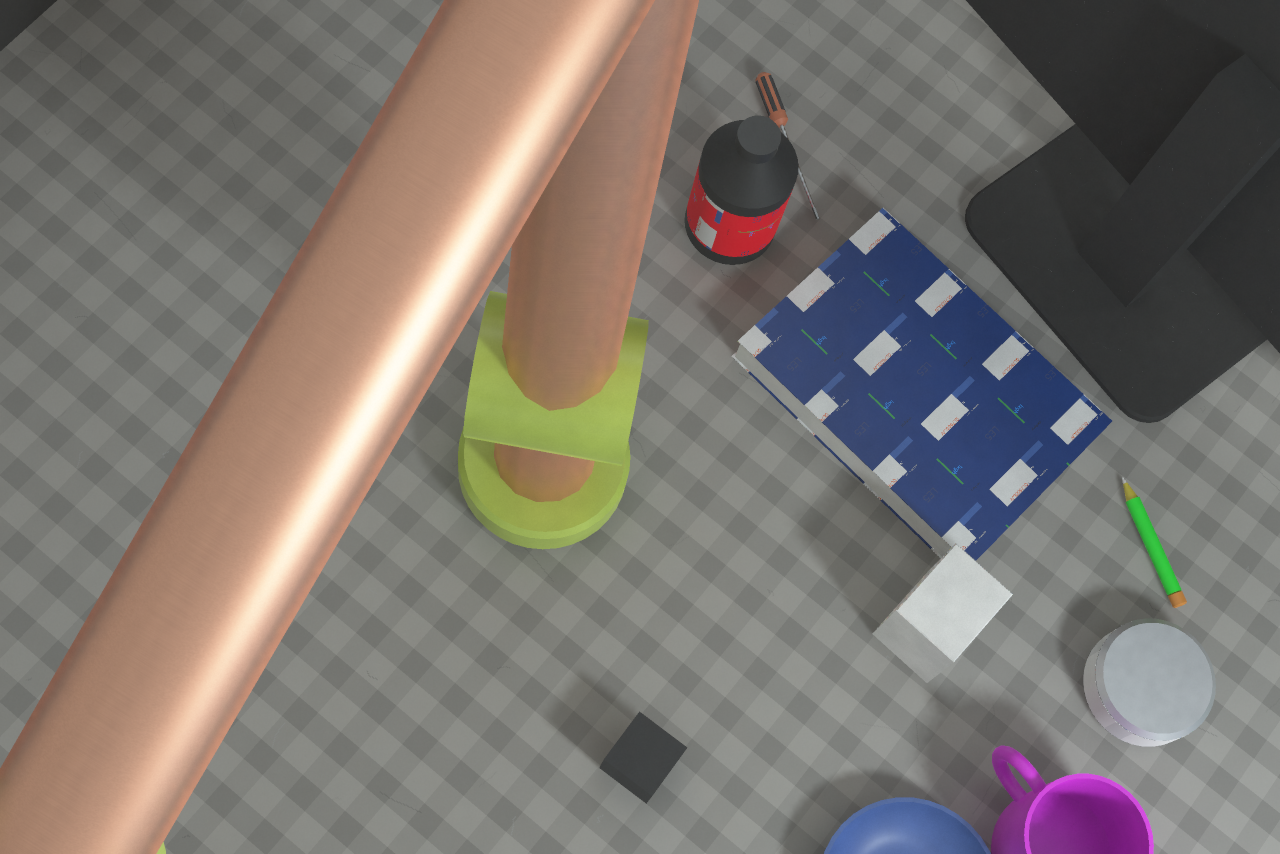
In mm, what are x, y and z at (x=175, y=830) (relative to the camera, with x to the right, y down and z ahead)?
(-304, 264, 1209)

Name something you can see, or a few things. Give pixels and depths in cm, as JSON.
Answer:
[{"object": "book", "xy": [920, 388], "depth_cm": 132.4}, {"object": "mug", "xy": [1066, 814], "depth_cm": 126.4}]

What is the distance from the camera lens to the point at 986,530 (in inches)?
50.97

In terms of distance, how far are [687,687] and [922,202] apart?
41.8 cm

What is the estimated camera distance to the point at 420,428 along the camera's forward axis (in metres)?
1.313

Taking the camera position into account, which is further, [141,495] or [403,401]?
[141,495]

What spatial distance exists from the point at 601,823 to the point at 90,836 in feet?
1.900

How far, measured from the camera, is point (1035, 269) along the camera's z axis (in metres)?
1.388

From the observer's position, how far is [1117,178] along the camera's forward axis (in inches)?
55.89

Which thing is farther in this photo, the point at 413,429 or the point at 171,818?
the point at 413,429

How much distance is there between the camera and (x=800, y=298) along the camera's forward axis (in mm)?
1338

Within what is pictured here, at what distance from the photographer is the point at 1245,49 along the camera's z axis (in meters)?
1.148

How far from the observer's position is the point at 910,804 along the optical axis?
4.054 ft

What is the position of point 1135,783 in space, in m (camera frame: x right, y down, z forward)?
(0.343, 0.247, 1.280)

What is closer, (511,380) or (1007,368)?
(511,380)

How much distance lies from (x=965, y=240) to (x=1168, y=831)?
454 mm

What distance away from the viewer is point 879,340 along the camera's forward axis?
4.374 ft

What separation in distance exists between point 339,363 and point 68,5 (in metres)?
0.830
